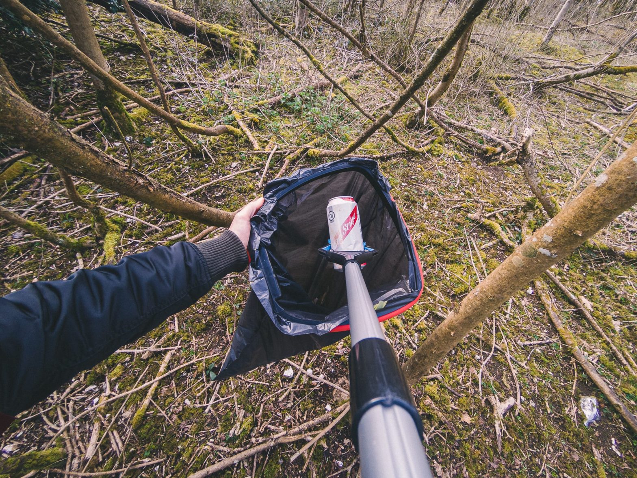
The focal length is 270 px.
Prompt: How long do you think the red and white can seen at 344,225 is, in inches?
Response: 5.8in.

Prompt: Looking at the picture, what's the actual width of the red and white can seen at 344,225, in inches?
Response: 2.6in.

Prompt: Determine whether the grey knit cuff is narrower than 8in.
Response: Yes.

